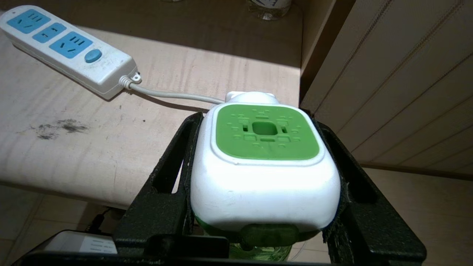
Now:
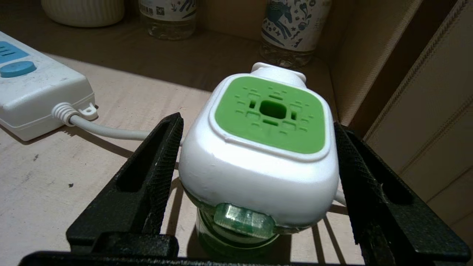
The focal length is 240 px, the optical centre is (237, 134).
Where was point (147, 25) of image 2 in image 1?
out of view
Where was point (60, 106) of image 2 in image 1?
[122, 78]
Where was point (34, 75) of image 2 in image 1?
[104, 60]
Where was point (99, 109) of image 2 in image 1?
[142, 74]
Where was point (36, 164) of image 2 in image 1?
[122, 110]
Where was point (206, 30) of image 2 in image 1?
out of view
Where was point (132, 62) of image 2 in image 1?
[151, 30]
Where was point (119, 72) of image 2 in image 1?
[145, 41]
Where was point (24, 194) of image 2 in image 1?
[123, 127]
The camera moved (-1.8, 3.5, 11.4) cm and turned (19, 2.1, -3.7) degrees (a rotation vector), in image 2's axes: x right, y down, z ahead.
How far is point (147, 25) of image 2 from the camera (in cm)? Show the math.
In image 1: out of view, so can't triangulate
Depth by eye ~ 29.0 cm
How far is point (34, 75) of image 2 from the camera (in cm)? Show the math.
In image 1: (104, 60)
Lens distortion: small
With the camera's turn undone = (104, 60) rotated by (-19, -2.1, 3.7) degrees = (102, 133)
Shift in x = 102 - 34 = 68 px
Pixels from centre = 102 - 237 = -135 px
Depth = (focal length * move right - pixels from centre * move ahead) / shift = (240 * (-1.8) - (-135) * 11.4) / 68 = (-432 - (-1539)) / 68 = 1107 / 68 = 16.3 cm
